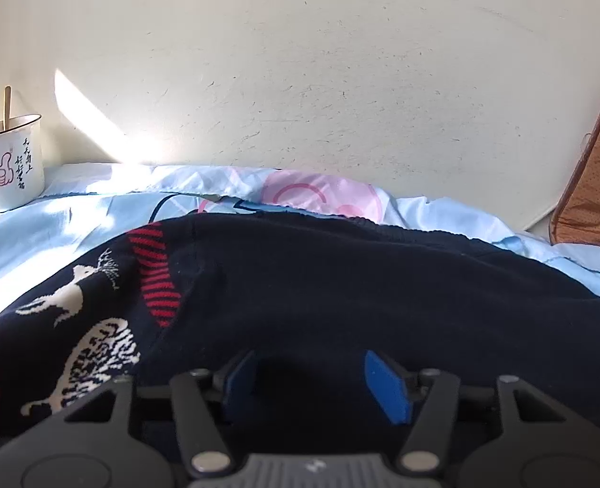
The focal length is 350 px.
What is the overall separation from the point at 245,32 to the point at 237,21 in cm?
1.3

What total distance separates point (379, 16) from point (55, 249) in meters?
0.326

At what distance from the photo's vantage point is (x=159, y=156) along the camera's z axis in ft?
1.137

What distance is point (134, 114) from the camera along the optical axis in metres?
0.320

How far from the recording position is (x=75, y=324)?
0.483 feet

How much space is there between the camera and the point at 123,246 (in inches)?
8.21

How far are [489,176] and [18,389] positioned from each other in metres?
0.425

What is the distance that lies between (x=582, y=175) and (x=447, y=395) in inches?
15.32

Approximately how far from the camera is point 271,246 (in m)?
0.207

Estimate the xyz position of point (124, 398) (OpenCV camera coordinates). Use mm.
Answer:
(-46, 39, 78)

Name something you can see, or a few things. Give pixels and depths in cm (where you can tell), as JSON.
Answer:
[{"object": "dark navy sweater", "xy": [354, 289]}, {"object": "white enamel mug", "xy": [5, 163]}, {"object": "light blue cartoon sheet", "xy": [22, 251], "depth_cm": 21.0}]

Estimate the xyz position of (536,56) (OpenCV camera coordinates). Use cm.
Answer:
(23.3, -19.6, 26.4)

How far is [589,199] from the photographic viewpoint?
1.041ft

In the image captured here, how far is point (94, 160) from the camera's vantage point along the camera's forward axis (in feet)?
1.138

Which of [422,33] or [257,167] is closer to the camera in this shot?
[422,33]

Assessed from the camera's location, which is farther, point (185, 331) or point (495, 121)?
point (495, 121)

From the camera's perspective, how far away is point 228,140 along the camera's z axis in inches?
13.24
